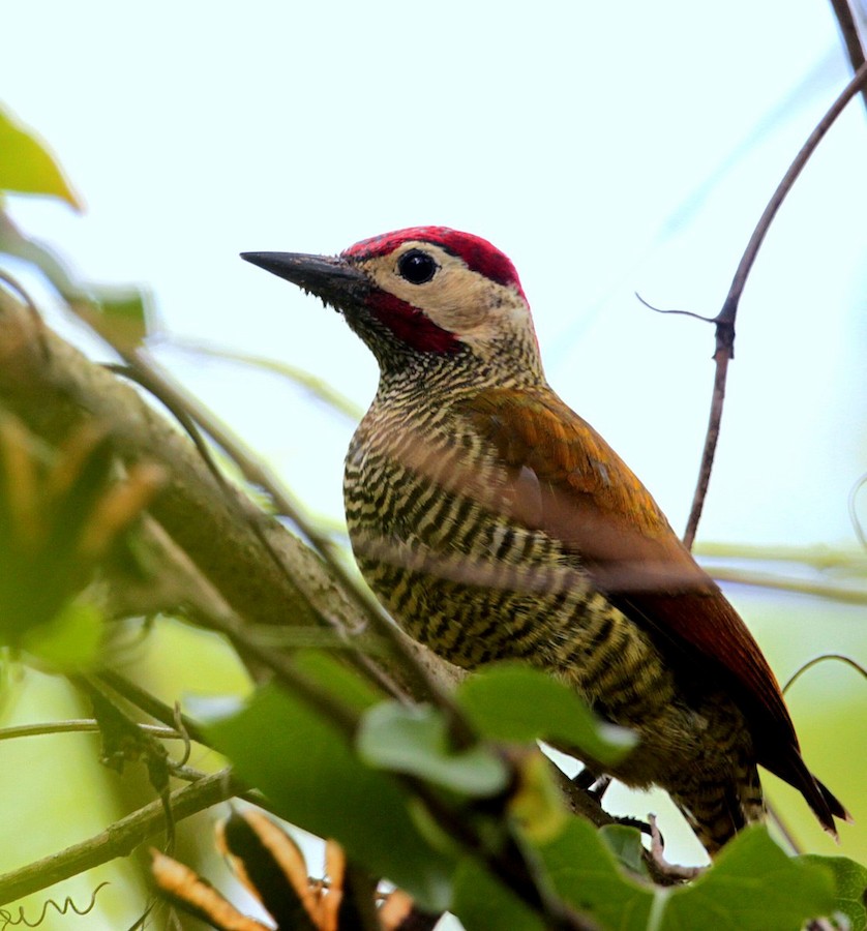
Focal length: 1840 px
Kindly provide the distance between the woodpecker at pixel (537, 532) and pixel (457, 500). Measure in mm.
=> 19 mm
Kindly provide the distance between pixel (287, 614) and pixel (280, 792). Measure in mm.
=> 77 mm
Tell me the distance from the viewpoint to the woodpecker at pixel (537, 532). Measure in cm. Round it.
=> 40 cm
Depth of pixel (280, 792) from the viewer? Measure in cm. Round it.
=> 22 cm
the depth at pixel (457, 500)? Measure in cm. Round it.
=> 40 cm
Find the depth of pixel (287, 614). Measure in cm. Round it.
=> 30 cm
